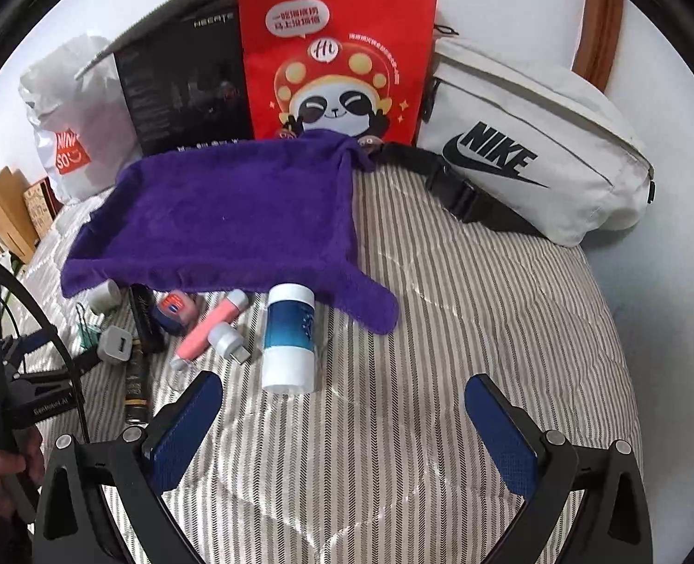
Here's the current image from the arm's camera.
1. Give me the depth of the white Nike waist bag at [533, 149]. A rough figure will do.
0.24 m.
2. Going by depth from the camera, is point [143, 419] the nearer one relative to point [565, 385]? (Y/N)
Y.
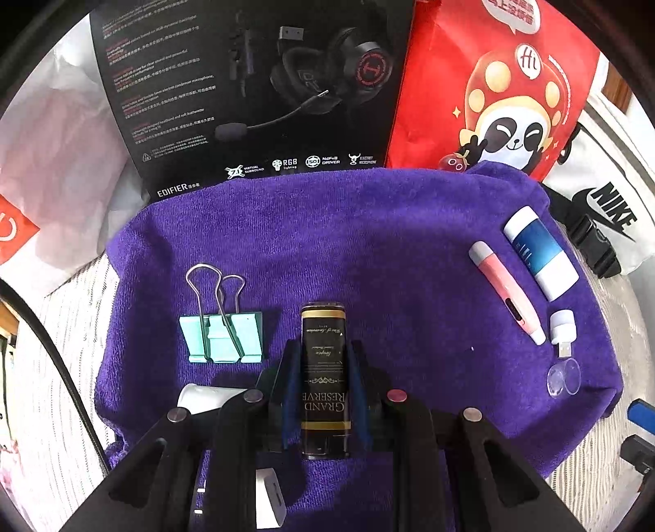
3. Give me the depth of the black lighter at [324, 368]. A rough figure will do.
0.11 m.
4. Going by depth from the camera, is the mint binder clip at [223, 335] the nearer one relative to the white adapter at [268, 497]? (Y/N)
N.
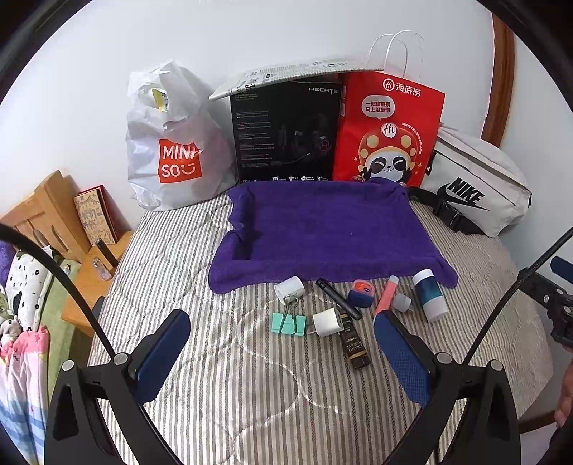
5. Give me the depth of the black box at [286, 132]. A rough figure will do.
0.39 m.
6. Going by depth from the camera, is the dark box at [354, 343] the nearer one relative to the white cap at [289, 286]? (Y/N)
Y.
